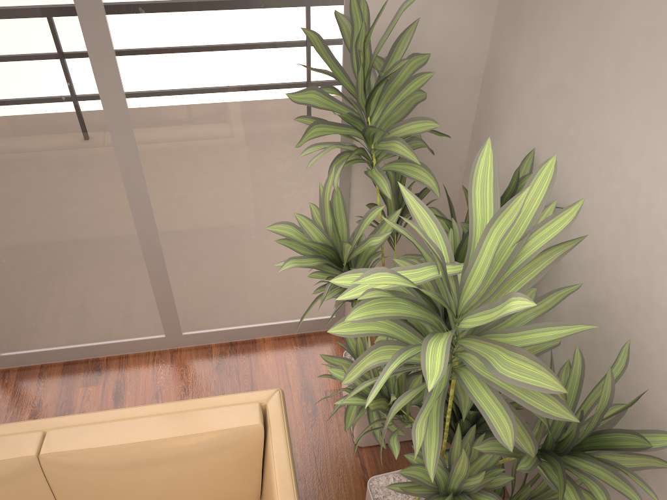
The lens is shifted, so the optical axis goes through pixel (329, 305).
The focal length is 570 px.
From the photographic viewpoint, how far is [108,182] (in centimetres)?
265

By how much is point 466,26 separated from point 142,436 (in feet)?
6.95

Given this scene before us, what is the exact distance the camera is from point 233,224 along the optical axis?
9.64 ft

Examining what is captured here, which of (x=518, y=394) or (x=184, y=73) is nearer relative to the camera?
(x=518, y=394)

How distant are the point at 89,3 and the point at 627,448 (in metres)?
2.31

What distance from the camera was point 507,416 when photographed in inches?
52.6

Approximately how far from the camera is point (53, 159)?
2531 mm

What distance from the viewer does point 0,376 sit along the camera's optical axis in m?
3.32

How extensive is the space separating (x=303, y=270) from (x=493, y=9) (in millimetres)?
1570

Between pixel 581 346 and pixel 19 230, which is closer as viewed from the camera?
pixel 581 346

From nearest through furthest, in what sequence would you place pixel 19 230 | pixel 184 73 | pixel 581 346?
pixel 581 346, pixel 184 73, pixel 19 230

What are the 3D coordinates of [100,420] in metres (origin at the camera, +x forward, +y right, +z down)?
(2.18, -0.87, 0.44)

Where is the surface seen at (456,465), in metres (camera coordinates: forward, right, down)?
(1.62, 0.36, 0.45)

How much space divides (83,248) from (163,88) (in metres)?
0.95

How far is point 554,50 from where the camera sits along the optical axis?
6.66ft

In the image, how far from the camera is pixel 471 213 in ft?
3.91

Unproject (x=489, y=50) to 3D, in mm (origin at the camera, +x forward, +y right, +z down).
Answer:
(2524, 704, -1122)

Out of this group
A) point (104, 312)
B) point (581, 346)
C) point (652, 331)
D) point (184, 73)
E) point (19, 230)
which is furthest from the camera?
point (104, 312)

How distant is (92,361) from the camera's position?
11.2 feet

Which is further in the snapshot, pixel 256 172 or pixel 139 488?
pixel 256 172

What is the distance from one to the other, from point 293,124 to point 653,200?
1.55m

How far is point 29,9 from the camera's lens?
6.94ft

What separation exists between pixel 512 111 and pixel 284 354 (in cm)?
186
